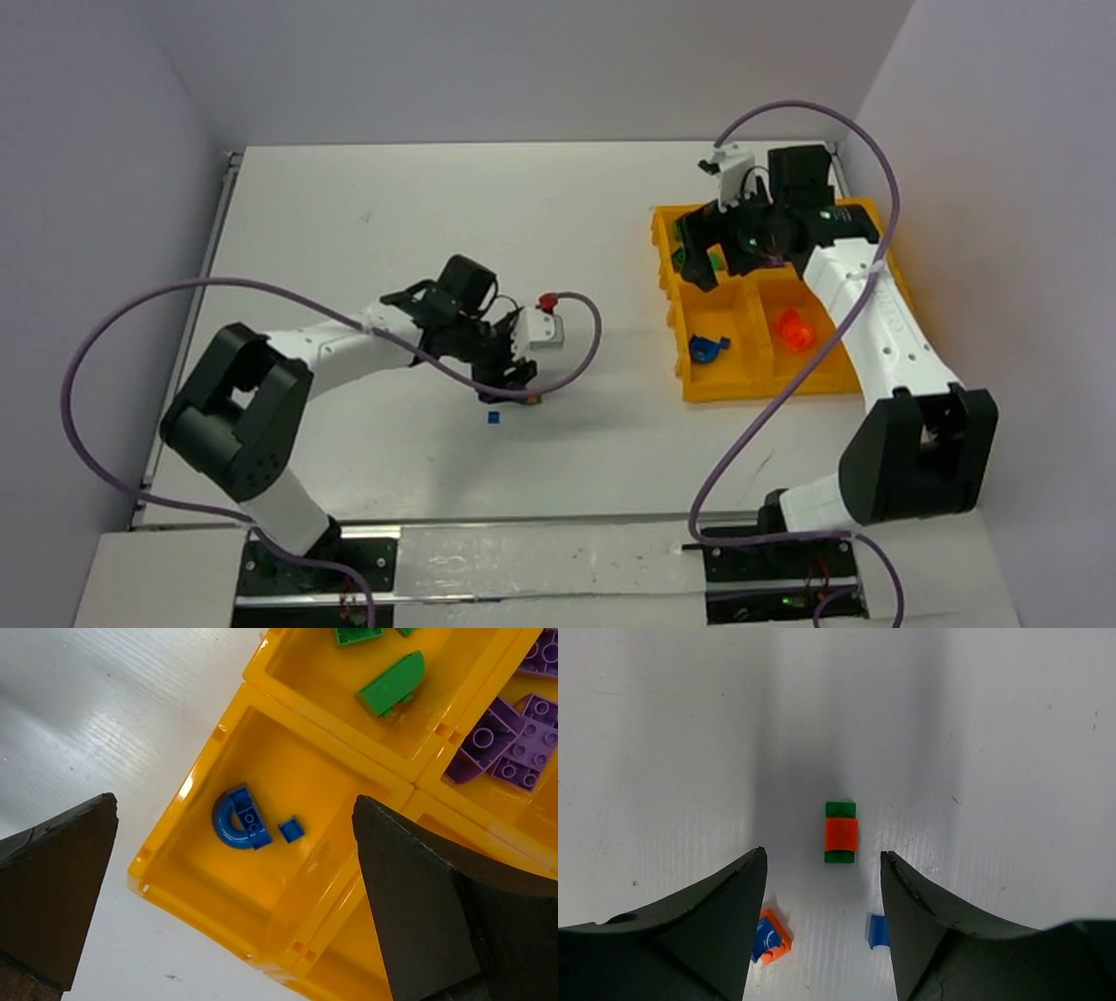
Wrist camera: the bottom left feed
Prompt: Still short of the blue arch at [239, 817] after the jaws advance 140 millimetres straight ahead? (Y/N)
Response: N

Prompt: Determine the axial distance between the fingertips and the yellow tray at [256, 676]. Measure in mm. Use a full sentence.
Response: Measured along the approach axis, the fingertips are short of the yellow tray at [256, 676] by 106 millimetres.

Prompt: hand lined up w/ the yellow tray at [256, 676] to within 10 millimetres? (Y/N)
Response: N

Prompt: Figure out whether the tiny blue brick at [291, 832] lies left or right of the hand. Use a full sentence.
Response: To reach the tiny blue brick at [291, 832], the hand has to go right.

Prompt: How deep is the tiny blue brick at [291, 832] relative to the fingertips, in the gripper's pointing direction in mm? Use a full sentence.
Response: The forward offset of the tiny blue brick at [291, 832] from the gripper's fingertips along the gripper's axis is 78 millimetres.

